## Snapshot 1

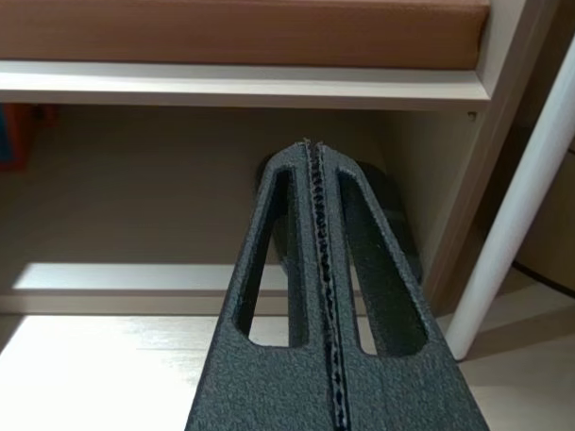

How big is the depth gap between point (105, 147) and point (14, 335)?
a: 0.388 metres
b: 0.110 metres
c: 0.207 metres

c

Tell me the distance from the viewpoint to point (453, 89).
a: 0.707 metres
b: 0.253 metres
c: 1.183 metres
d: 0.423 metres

a

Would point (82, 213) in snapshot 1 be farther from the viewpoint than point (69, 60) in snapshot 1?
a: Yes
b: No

a

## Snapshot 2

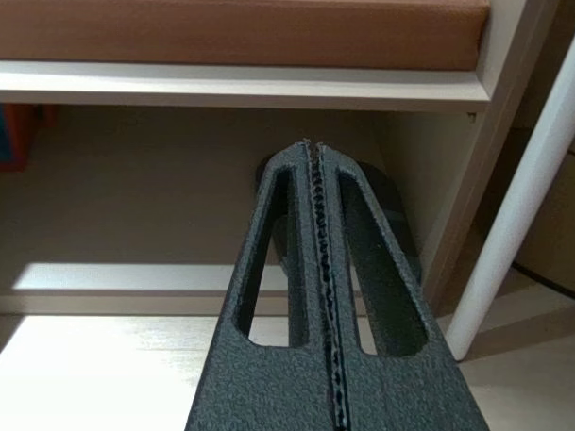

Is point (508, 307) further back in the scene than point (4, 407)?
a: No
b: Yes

b

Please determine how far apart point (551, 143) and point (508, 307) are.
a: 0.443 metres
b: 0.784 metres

a

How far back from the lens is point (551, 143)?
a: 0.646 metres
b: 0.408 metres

a

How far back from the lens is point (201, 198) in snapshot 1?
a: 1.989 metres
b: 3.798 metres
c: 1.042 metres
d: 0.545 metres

c

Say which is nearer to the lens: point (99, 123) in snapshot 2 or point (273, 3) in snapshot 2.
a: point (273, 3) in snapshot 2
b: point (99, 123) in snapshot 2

a

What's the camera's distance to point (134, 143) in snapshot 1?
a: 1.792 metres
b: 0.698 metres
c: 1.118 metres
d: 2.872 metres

c

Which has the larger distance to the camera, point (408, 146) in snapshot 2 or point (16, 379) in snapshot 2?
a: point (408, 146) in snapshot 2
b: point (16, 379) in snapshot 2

a

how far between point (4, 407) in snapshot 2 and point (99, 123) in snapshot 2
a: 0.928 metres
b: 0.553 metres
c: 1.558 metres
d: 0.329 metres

b

